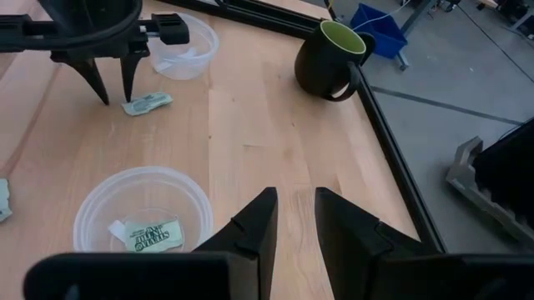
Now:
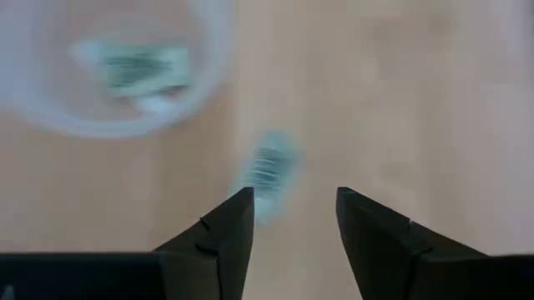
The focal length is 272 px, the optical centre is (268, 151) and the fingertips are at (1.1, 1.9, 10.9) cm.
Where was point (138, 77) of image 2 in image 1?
[149, 244]
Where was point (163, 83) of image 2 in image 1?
[164, 247]
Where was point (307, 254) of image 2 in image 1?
out of view
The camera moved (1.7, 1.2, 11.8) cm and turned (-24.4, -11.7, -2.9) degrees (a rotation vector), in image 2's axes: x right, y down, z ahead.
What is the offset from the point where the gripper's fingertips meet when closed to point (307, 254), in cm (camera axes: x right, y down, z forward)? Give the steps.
Match in image 1: out of view, so can't triangulate
Estimated depth: about 17.3 cm
Right of the camera = (x - centre x) * depth / focal length = (307 - 268) * 17.3 / 272 = 2.5 cm
Down from the camera = (y - centre y) * depth / focal length = (254 - 151) * 17.3 / 272 = 6.6 cm
From the fingertips = (right, down, depth) - fingertips = (2.5, 6.6, 17.3) - (1.1, 1.9, 10.9) = (1.4, 4.7, 6.4) cm
Between the fingers? no
